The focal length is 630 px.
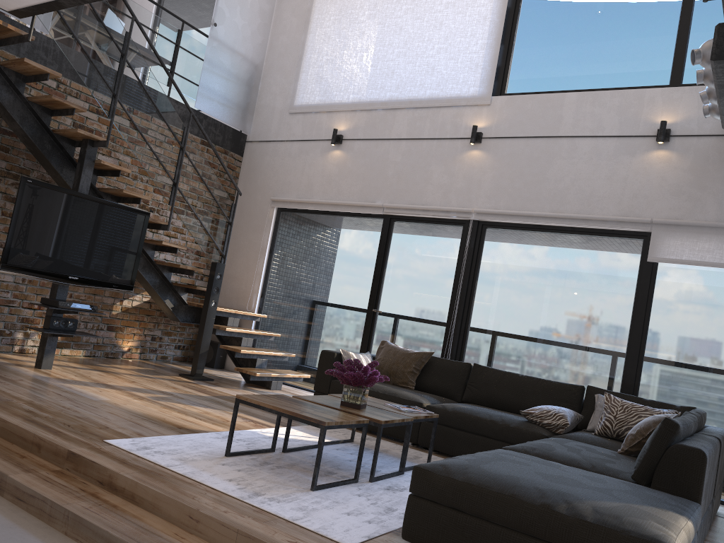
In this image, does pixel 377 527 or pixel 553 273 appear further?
pixel 553 273

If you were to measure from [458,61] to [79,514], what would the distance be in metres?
5.51

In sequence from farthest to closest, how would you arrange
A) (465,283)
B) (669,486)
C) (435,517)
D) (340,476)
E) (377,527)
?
(465,283) > (340,476) > (669,486) > (377,527) > (435,517)

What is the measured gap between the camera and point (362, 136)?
7.03 metres

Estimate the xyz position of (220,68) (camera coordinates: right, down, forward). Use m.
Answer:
(-1.68, -2.53, 7.47)

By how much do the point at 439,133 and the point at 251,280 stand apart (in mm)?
2858

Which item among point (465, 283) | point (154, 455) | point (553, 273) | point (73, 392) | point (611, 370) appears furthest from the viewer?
point (465, 283)

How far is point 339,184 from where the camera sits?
711cm

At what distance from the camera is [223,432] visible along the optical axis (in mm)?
4109

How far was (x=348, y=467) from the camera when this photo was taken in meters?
3.76

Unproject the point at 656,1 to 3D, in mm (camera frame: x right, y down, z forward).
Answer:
(2617, -2483, 5571)

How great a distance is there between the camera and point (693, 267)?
5114 millimetres

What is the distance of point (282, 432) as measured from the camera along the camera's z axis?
4455 mm

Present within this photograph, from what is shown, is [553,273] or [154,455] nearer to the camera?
[154,455]

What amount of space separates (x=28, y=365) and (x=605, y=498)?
481cm

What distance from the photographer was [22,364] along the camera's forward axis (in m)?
5.36

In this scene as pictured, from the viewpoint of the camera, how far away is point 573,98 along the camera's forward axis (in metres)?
5.78

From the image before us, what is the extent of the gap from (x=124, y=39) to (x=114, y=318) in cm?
288

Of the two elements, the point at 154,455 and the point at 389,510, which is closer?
the point at 389,510

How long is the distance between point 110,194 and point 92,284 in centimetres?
98

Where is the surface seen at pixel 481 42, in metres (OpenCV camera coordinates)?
(1.21, -2.42, 6.38)

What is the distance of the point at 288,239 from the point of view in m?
7.48

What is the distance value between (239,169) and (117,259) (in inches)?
108
